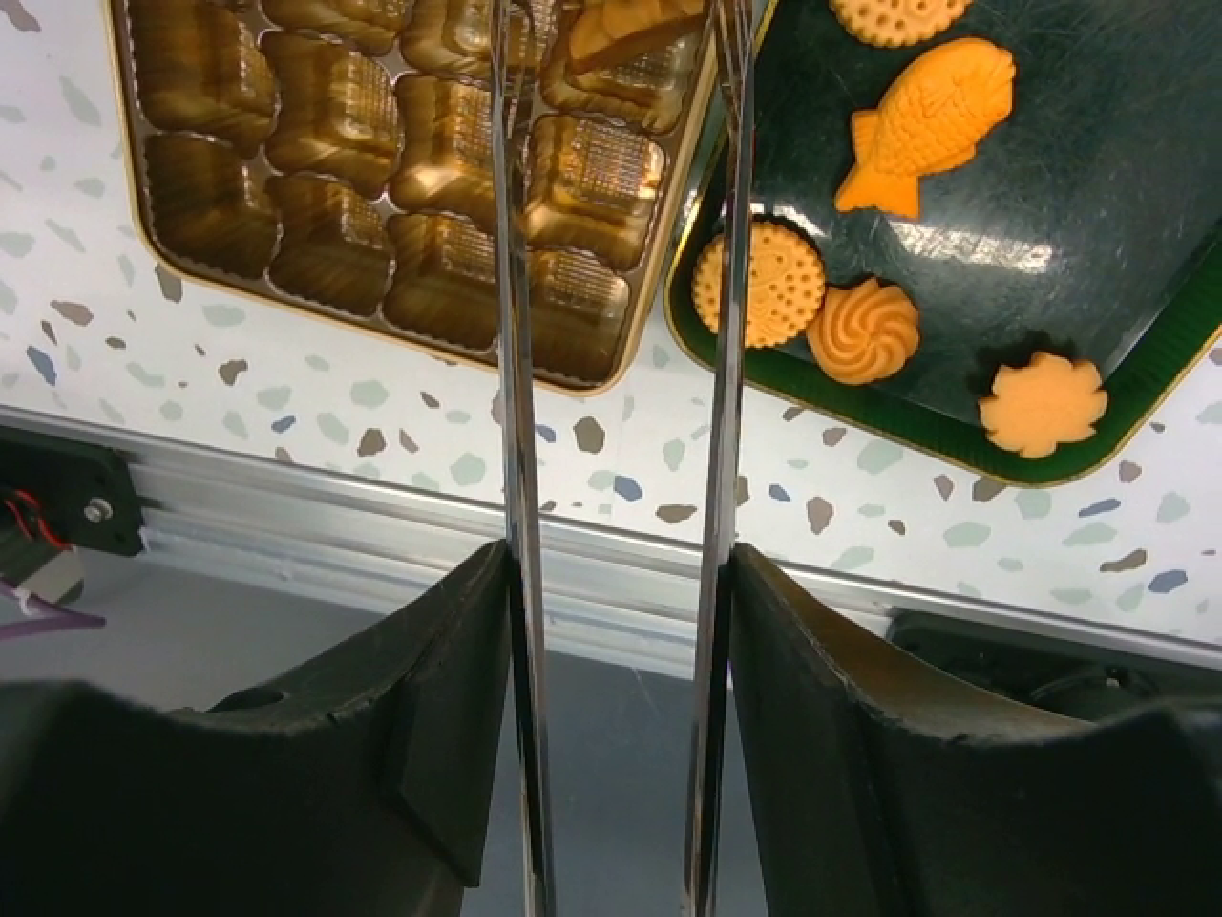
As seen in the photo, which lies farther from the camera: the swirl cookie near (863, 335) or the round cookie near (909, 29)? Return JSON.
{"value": "swirl cookie"}

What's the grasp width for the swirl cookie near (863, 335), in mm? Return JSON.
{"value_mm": 39}

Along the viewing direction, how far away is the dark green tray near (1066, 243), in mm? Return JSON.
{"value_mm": 263}

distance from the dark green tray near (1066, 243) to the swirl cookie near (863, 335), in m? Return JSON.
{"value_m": 0.075}

